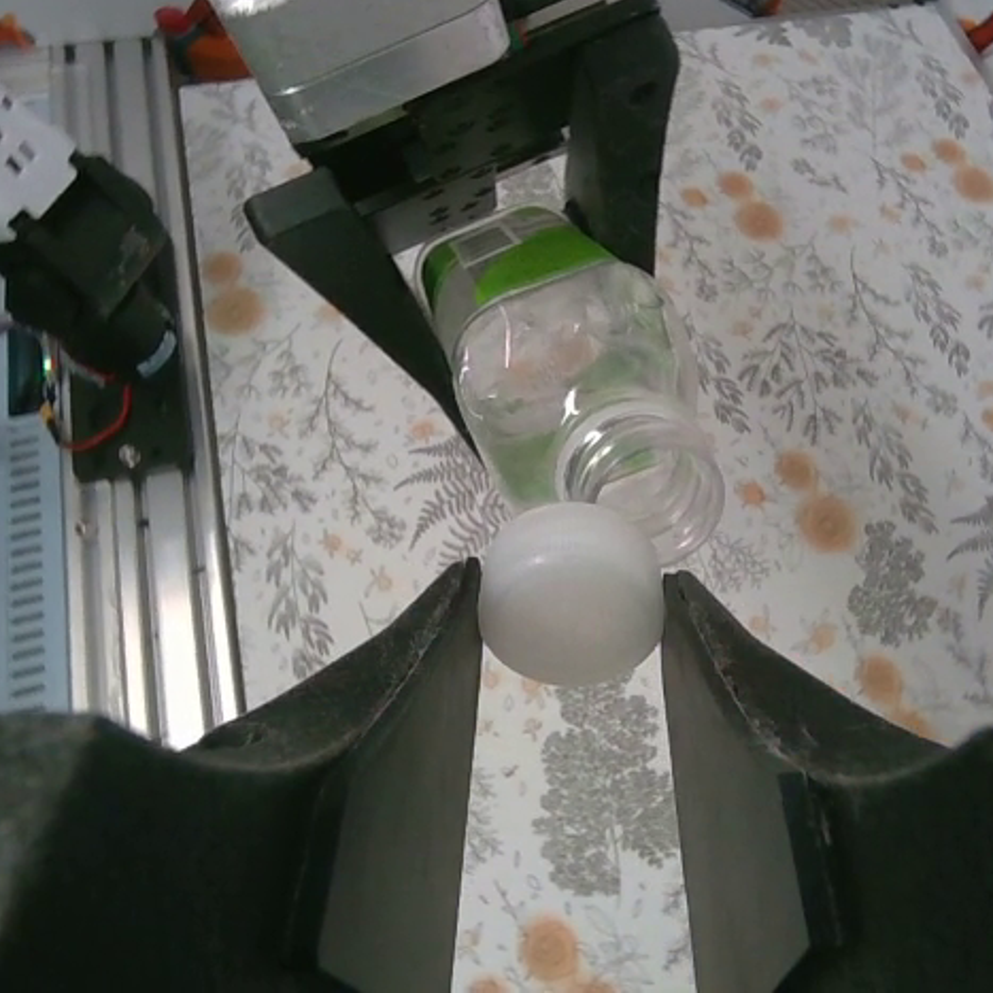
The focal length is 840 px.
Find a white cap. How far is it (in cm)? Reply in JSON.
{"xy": [570, 594], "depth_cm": 13.5}
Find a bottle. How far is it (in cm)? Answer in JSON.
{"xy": [566, 345], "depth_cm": 19.3}
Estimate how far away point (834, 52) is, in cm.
77.1
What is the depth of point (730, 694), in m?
0.088
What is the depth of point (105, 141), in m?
0.648
